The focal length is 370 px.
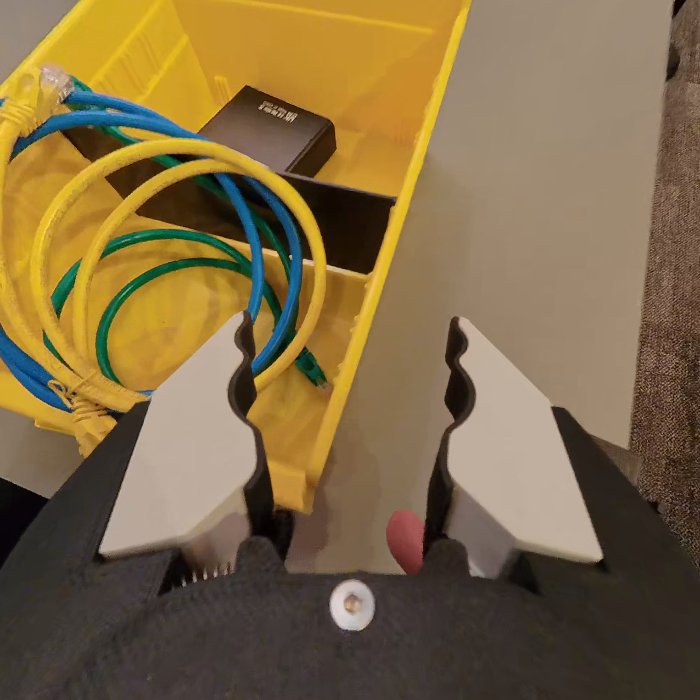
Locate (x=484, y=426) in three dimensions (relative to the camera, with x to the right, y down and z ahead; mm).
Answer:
(30, 17, 83)

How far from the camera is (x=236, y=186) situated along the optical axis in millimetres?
200

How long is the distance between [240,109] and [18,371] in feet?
0.758

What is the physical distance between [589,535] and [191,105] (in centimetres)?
36.0

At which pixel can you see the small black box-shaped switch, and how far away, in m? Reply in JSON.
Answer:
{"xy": [268, 132], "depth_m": 0.269}

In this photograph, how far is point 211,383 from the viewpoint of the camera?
0.311 feet

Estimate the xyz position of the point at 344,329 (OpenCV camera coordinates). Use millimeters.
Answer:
(-4, -13, 243)

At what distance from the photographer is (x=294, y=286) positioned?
19.5 centimetres

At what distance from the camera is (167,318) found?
0.813 feet

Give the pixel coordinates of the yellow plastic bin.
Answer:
[387,273]

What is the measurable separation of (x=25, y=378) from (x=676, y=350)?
125.8 cm

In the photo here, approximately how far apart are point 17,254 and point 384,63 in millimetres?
254

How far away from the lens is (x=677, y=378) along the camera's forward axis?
0.923 meters

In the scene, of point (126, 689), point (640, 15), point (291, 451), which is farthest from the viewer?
point (640, 15)

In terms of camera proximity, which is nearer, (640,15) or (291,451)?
(291,451)

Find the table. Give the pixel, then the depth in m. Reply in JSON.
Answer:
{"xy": [530, 197], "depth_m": 0.279}

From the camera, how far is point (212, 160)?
0.176 metres

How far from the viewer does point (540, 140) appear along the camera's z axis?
0.983 feet

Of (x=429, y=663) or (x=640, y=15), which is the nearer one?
(x=429, y=663)

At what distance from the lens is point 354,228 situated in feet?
0.677
